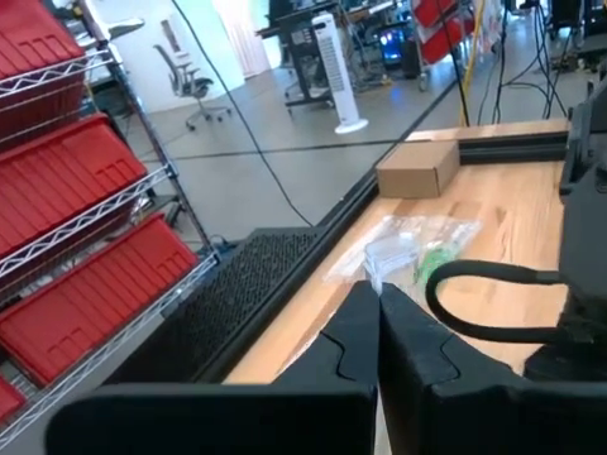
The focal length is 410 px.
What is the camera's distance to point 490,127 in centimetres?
78.3

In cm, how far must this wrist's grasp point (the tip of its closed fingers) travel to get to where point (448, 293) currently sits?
36.1

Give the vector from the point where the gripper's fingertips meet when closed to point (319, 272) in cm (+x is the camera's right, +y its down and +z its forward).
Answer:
(0.3, 4.1, 44.8)

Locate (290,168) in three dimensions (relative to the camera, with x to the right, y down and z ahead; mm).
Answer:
(-94, -454, 3196)

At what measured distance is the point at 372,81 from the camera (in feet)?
13.683

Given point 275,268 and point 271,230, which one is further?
point 271,230

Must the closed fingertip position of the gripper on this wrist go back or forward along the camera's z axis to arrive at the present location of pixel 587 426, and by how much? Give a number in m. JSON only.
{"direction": "back", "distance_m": 0.076}

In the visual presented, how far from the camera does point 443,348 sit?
65mm

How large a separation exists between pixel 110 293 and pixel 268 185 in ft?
6.260

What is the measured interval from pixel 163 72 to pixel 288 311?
5.507 m

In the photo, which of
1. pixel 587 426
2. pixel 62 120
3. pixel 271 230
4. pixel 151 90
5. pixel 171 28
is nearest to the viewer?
pixel 587 426

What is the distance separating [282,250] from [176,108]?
5186 mm

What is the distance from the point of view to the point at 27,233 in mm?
1003

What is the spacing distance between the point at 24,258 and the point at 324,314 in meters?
0.828

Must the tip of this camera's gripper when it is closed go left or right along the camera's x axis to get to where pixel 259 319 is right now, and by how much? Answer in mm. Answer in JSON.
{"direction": "left", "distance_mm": 70}

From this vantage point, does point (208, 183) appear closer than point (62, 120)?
No

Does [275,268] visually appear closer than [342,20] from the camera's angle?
Yes

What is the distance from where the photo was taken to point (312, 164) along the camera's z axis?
123.06 inches

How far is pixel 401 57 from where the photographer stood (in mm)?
3922

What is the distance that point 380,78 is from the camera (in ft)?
13.794

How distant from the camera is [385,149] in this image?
2916mm

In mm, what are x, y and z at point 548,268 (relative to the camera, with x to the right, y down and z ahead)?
(264, 44, 417)

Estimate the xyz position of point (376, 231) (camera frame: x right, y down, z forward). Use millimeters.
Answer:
(108, 6, 595)

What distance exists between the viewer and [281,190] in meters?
2.845

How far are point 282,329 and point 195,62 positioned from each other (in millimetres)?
5327

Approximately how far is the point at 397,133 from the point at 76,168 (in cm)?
247.5

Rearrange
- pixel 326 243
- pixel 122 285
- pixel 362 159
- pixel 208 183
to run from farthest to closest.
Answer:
1. pixel 208 183
2. pixel 362 159
3. pixel 122 285
4. pixel 326 243
